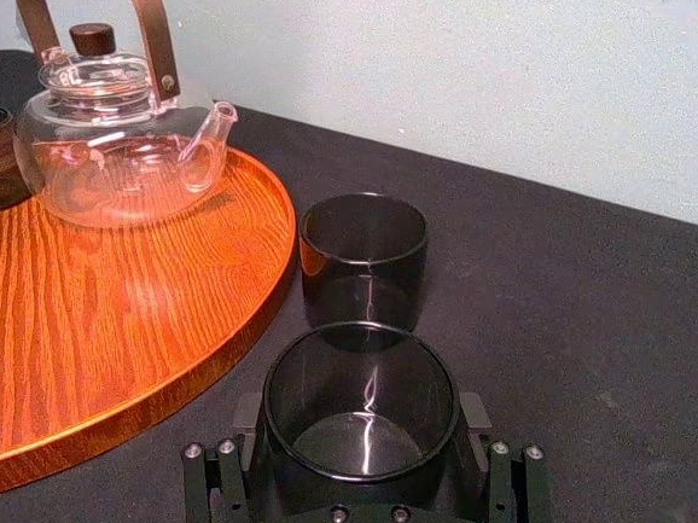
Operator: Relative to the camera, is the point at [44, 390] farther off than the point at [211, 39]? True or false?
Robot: False.
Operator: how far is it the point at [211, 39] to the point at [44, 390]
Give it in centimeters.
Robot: 43.7cm.
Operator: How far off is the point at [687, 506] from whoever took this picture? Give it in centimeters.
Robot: 18.6cm.
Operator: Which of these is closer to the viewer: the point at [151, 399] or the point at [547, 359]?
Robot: The point at [151, 399].
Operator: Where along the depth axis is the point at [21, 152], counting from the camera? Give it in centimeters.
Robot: 31.3cm.
